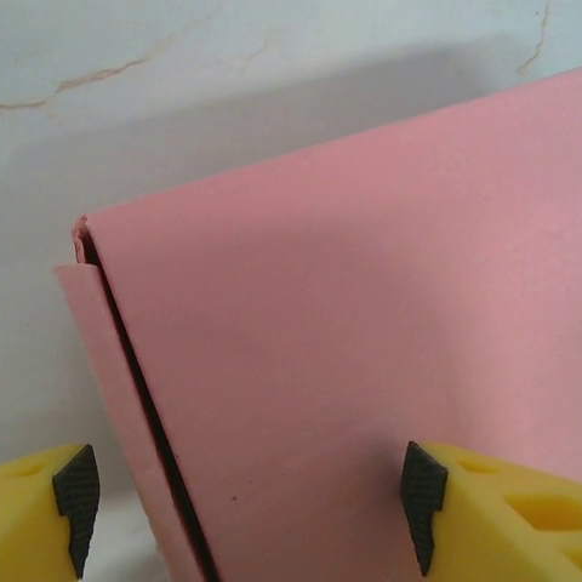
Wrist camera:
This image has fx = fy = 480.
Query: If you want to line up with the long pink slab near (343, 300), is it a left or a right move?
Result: Right, judging by the image.
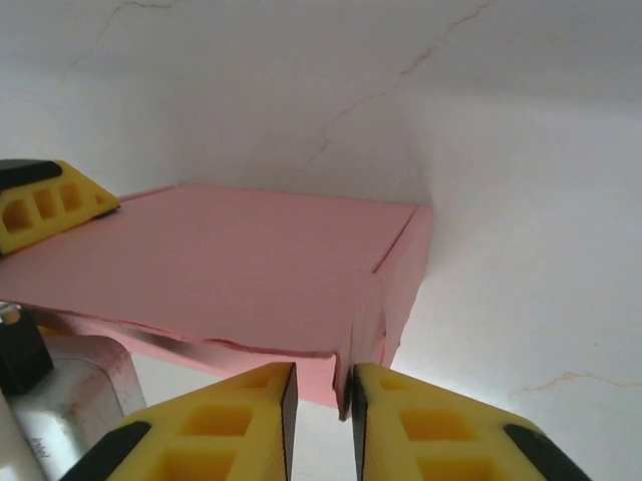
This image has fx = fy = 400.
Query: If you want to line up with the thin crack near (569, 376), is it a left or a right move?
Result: Right, judging by the image.
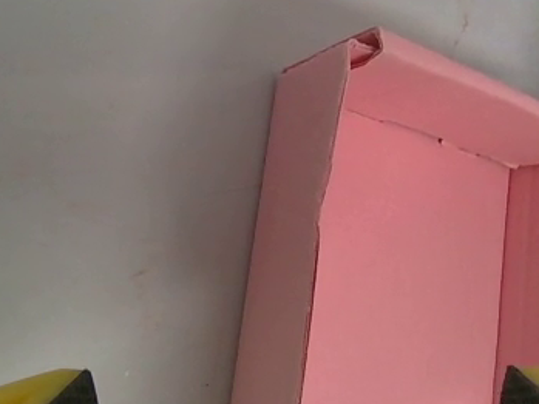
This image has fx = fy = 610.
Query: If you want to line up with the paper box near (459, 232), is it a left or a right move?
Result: Right, judging by the image.
